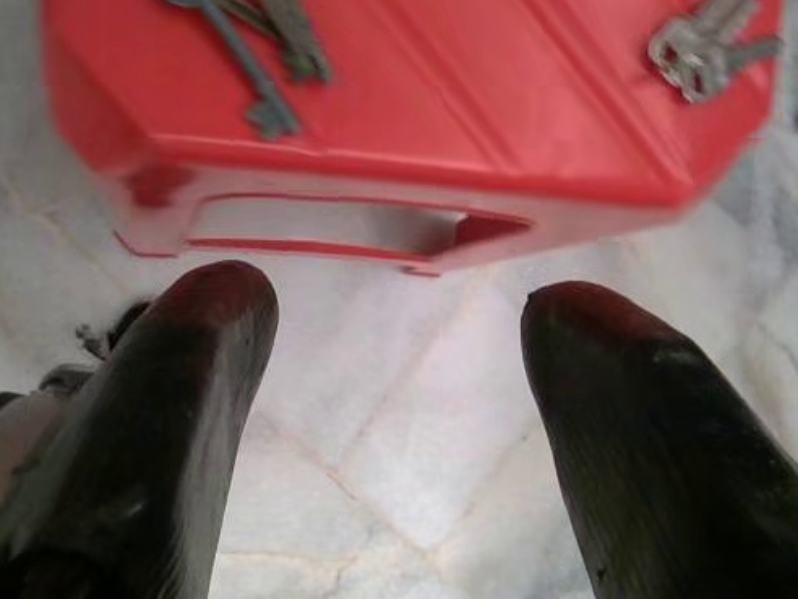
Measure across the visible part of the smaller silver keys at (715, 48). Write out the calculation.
True size ~ 2.9 cm
Opposite edges: (692, 13), (735, 77)
Size in pixels = sqrt((735 - 692)**2 + (77 - 13)**2) = 77 px
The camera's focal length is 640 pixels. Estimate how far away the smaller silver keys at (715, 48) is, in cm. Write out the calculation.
Depth = focal length * true size / size in pixels = 640 * 2.9 / 77 = 24.1 cm
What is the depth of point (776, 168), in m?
0.778
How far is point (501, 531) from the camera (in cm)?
68.7
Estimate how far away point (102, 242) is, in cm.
59.3
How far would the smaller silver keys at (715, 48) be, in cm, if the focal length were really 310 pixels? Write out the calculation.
Depth = focal length * true size / size in pixels = 310 * 2.9 / 77 = 11.7 cm
